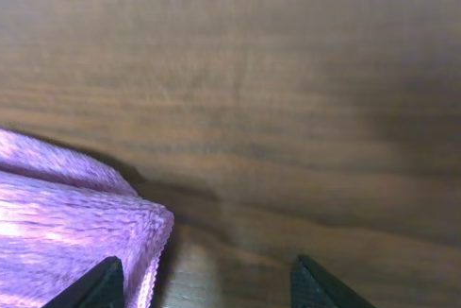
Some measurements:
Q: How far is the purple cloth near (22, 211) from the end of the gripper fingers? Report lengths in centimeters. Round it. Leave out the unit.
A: 11
